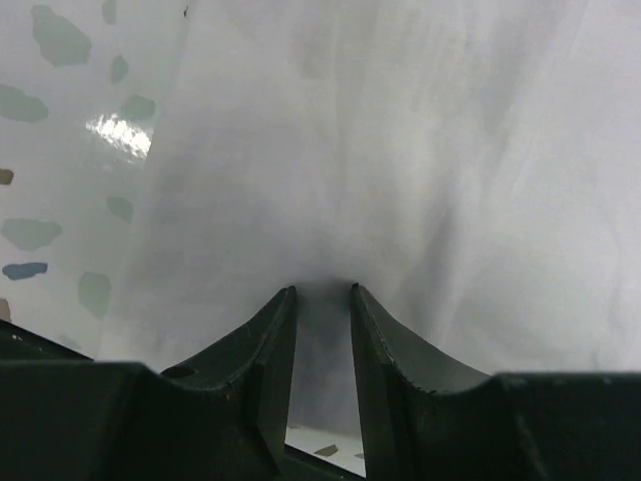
Now find how far the spot at (542, 175) is from the spot at (268, 462). Answer in cm. Answer: 12.7
What distance separates the spot at (34, 409) from the camera (cm)? Answer: 3.1
From where this photo was taken, how far away is the spot at (331, 287) (cm)? Answer: 15.2
Is the gap between the camera and the spot at (542, 175) smaller than 20 centimetres? True or false? Answer: True
Estimate how far from the lens the spot at (474, 302) is. Answer in cm. Answer: 15.4
Would you say the spot at (90, 263) or the spot at (268, 462) is farther from the camera? Answer: spot at (90, 263)
depth of the spot at (343, 336)
Answer in cm. Answer: 15.7
how far is the spot at (331, 287) from the spot at (343, 336) in real life
Answer in cm. Answer: 2.1
